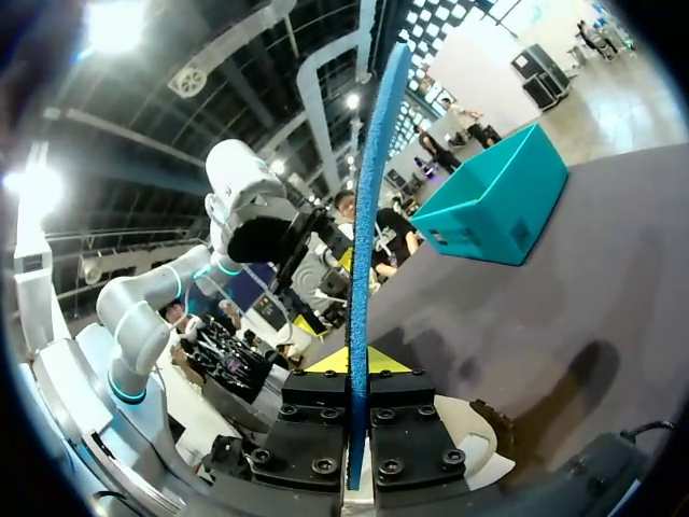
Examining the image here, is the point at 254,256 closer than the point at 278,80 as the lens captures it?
Yes

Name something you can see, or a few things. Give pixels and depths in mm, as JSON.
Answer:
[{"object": "insole", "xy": [371, 215], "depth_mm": 75}]

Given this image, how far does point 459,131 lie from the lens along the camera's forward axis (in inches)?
212.31

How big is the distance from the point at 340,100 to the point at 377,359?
7983 mm

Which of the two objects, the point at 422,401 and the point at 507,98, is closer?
the point at 422,401

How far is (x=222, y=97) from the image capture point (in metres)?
3.431

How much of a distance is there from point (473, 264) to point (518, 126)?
223.75 inches

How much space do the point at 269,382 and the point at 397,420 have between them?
164.1 cm

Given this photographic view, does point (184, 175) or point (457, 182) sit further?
point (184, 175)

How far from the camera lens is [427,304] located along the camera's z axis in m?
0.509

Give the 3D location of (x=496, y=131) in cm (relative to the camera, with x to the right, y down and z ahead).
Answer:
(348.9, -338.2, 425.6)

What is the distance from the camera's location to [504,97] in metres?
3.187

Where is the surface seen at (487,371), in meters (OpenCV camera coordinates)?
(0.166, 0.139, 0.239)

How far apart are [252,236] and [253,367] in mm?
1497

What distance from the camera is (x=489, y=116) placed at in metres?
4.064

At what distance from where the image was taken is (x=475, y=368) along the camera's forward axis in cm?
25.9

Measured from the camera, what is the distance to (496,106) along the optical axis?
11.754ft

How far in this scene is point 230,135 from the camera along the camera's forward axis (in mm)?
4566
